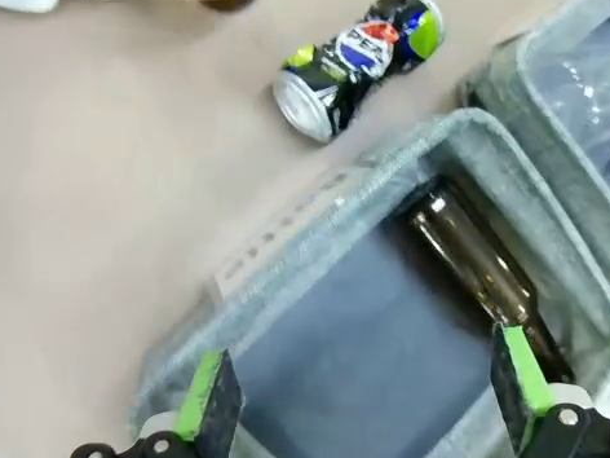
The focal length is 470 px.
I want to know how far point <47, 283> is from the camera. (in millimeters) approximately 292 mm
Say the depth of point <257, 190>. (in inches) approximately 12.8 in
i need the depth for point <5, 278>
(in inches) approximately 11.3 in
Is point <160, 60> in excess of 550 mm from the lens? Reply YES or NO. NO
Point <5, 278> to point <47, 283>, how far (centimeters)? approximately 3.4 cm
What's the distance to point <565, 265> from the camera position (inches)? approximately 11.7 in
